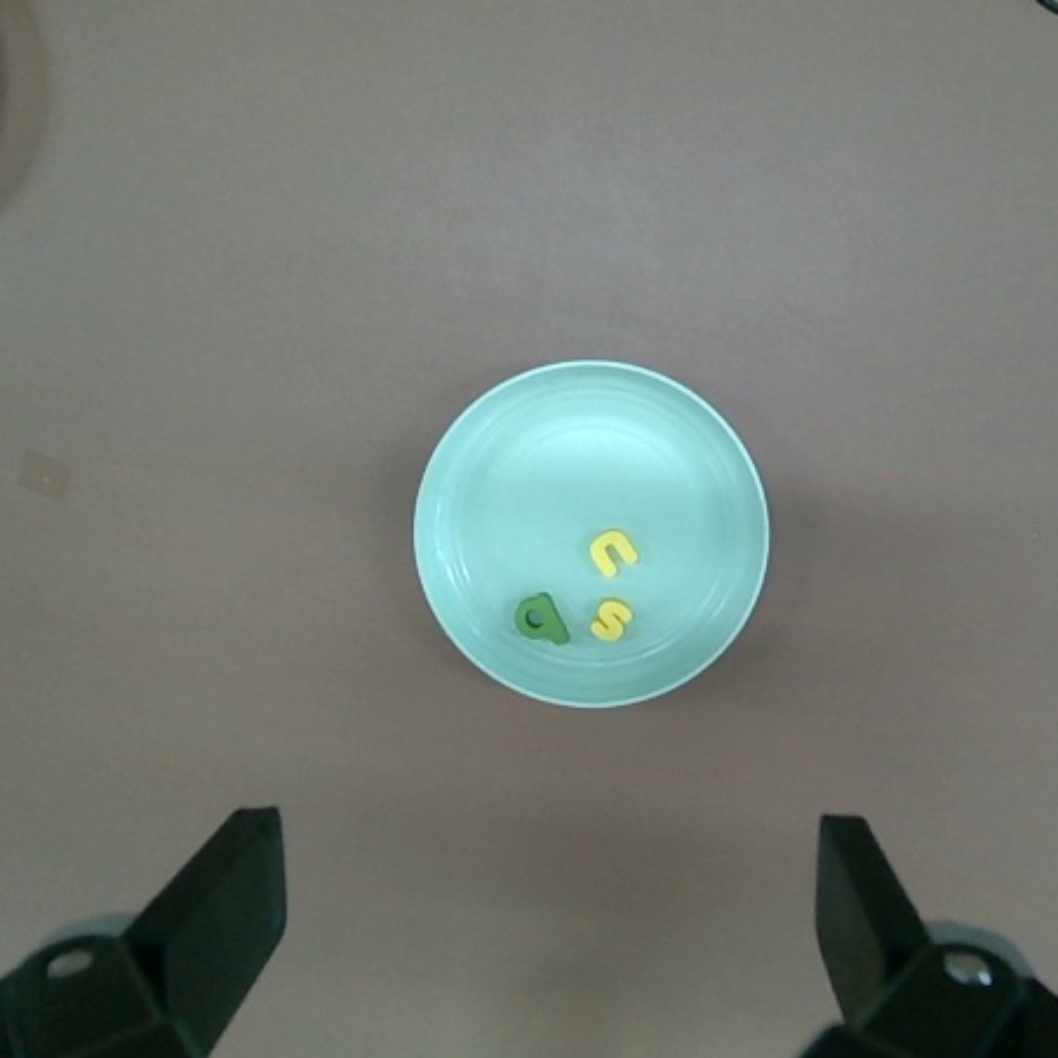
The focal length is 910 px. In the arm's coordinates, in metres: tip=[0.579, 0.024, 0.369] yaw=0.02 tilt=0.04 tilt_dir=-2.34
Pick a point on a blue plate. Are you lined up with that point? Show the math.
Blue plate: pixel (591, 509)
Where the gripper would land: (614, 517)
Gap right in the image ~ -0.013 m
Gap up in the image ~ 0.005 m
Image right, in the arm's axes = (cos(yaw), sin(yaw)) = (cos(0.02), sin(0.02)) = (1.000, 0.020)
Image up, in the arm's axes = (-sin(yaw), cos(yaw)) = (-0.020, 1.000)
Move = gap right * image right + gap up * image up = -0.013 * (1.000, 0.020) + 0.005 * (-0.020, 1.000) = (-0.013, 0.005) m
New position = tip + move = (0.579, 0.024) + (-0.013, 0.005) = (0.566, 0.029) m
Distance to move = sqrt((-0.013)**2 + 0.005**2) = 0.014 m
Lined up (within 0.02 m)? 0.014 < 0.02, so yes
